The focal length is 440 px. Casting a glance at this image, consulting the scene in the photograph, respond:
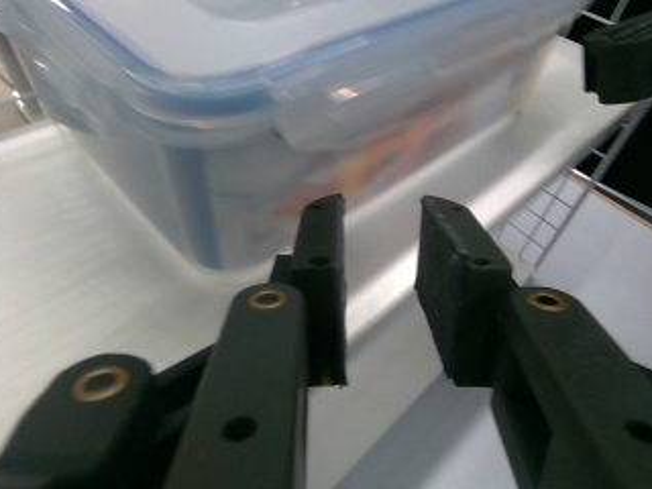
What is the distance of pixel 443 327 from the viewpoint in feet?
0.30

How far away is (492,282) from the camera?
79mm

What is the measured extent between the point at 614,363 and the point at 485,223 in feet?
0.35

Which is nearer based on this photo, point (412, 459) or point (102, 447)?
point (102, 447)

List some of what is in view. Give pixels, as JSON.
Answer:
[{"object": "lidded container", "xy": [227, 123]}]

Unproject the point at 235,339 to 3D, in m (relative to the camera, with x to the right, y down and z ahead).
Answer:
(-0.014, 0.014, 0.068)

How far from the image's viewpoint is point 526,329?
0.218ft

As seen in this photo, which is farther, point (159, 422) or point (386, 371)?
point (386, 371)

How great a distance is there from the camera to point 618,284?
40.7cm

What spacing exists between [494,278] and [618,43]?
130 millimetres

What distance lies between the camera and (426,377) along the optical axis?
31.8 cm

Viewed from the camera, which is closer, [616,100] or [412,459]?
[616,100]

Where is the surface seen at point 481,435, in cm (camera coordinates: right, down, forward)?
(11.1, 13.6, 30.8)

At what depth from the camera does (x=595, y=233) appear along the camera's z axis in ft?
1.48

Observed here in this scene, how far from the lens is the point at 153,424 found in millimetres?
63

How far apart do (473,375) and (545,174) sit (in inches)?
4.95

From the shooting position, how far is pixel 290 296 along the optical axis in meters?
0.08
